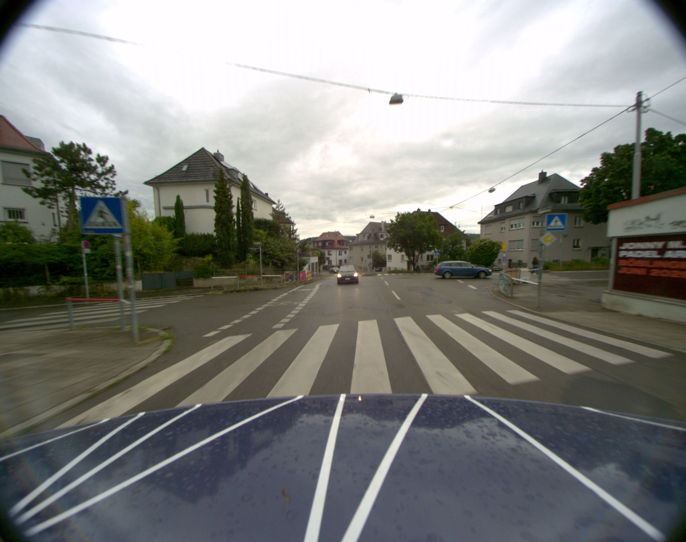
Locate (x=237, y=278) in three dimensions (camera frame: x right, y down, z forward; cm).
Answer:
(-788, 37, 1775)

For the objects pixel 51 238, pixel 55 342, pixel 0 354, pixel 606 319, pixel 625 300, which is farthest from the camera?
pixel 51 238

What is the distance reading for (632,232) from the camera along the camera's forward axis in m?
7.40

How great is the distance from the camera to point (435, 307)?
9.07 meters

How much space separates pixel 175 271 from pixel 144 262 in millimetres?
1746

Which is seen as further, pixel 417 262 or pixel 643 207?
pixel 417 262

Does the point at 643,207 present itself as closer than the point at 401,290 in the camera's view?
Yes

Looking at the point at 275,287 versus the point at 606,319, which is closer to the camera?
the point at 606,319

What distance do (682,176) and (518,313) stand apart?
37.7 metres

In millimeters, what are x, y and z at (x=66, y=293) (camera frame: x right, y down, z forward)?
(-15425, 1109, 13350)

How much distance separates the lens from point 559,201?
3177 cm

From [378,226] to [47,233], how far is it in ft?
197

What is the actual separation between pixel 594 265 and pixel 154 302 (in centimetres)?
3998

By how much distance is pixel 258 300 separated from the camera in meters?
12.3

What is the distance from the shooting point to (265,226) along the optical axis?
76.7 feet

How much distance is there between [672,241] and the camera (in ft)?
21.5

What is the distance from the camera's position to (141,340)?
6047mm

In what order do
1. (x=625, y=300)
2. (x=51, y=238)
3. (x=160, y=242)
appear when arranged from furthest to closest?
(x=51, y=238)
(x=160, y=242)
(x=625, y=300)

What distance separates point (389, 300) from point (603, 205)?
31169 mm

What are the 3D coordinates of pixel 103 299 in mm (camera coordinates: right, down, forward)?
(-13531, 1427, 13545)

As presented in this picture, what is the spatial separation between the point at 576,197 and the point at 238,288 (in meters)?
42.4

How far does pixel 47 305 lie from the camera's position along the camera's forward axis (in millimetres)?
12219

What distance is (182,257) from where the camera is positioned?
18289 mm
